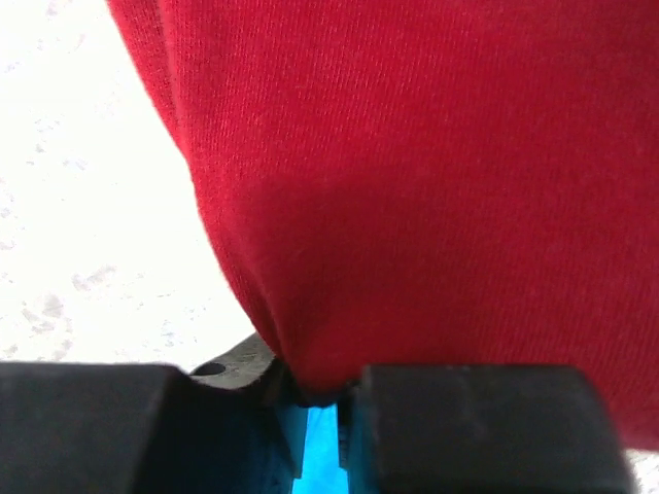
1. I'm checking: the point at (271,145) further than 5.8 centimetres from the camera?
yes
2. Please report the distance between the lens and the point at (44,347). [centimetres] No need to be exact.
19 centimetres or so.
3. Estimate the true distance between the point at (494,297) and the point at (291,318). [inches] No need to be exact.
About 2 inches.
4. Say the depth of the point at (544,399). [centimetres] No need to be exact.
Roughly 3 centimetres from the viewpoint.
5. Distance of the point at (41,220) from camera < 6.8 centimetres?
no
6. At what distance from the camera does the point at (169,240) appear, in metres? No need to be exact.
It's 0.16 metres away.
